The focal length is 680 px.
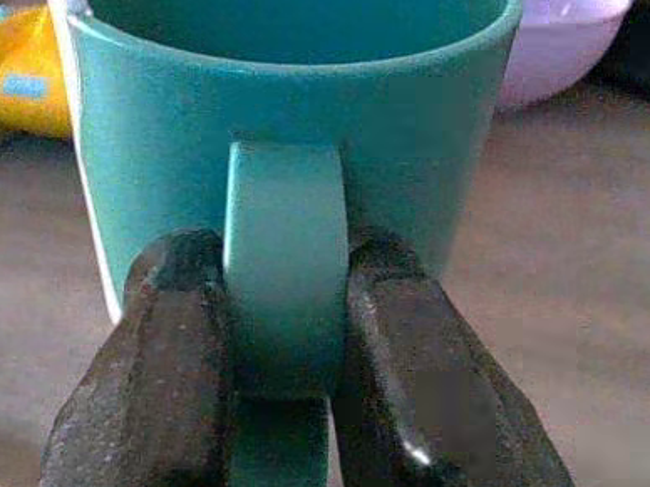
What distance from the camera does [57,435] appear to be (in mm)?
60

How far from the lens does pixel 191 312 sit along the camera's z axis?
0.071 m

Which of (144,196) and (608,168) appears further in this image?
(608,168)

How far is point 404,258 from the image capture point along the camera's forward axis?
0.085 meters

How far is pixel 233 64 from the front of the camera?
86mm

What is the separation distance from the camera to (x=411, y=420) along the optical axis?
2.43 inches

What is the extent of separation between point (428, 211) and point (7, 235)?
0.224 m

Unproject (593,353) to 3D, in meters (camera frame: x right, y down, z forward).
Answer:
(0.086, 0.035, 0.228)

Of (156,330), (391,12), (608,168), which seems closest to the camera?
(156,330)

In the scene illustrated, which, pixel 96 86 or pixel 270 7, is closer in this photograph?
pixel 96 86

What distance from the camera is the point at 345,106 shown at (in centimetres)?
8.9

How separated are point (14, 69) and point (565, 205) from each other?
26.7 cm

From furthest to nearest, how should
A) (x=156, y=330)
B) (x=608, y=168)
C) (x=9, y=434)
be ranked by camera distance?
(x=608, y=168) > (x=9, y=434) > (x=156, y=330)

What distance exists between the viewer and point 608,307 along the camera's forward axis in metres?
0.247

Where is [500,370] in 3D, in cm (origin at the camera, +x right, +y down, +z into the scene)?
(1.7, 1.2, 6.8)

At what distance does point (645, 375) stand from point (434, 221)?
136 millimetres

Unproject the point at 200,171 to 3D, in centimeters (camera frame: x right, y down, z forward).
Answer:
(-1.8, -1.0, 9.5)

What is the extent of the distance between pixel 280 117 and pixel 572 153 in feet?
0.942

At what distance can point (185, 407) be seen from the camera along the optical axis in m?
0.060

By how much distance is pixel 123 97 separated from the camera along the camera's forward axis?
0.094m

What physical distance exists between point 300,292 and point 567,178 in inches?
10.84

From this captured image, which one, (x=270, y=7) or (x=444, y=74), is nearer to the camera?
(x=444, y=74)
